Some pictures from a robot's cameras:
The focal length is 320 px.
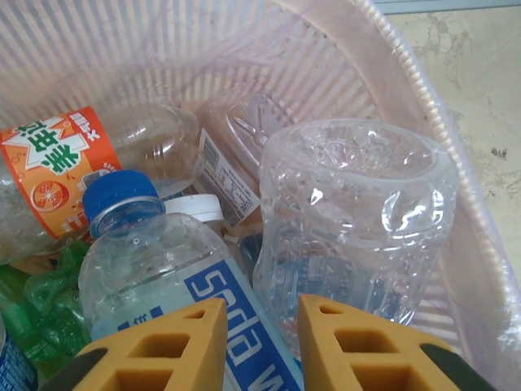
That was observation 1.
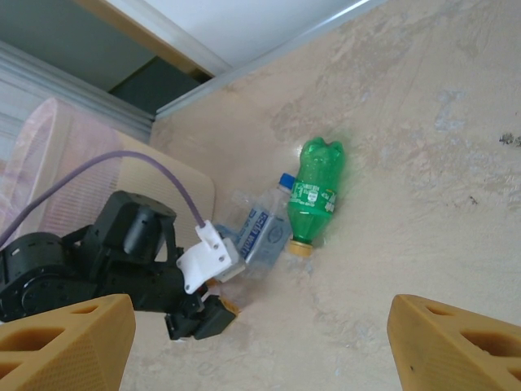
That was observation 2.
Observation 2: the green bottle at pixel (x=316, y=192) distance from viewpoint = 411 mm.
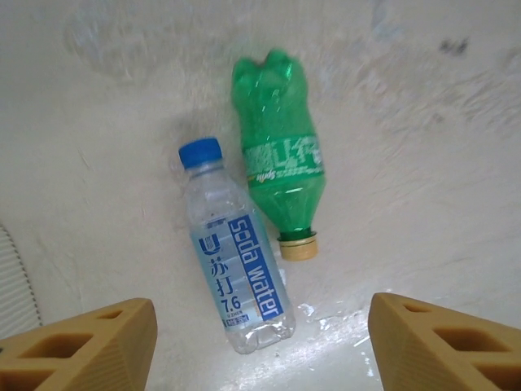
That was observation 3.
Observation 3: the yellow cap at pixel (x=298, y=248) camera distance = 244 mm.
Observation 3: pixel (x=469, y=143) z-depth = 313 mm.
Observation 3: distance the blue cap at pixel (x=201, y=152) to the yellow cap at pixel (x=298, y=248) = 104 mm.
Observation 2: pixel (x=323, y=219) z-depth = 417 mm.
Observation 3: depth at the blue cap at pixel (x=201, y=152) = 238 mm.
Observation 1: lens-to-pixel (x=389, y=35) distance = 113 mm.
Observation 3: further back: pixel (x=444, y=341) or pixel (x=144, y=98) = Pixel (x=144, y=98).
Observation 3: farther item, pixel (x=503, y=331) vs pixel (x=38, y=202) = Pixel (x=38, y=202).
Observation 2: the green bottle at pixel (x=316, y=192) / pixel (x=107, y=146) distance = 300 mm.
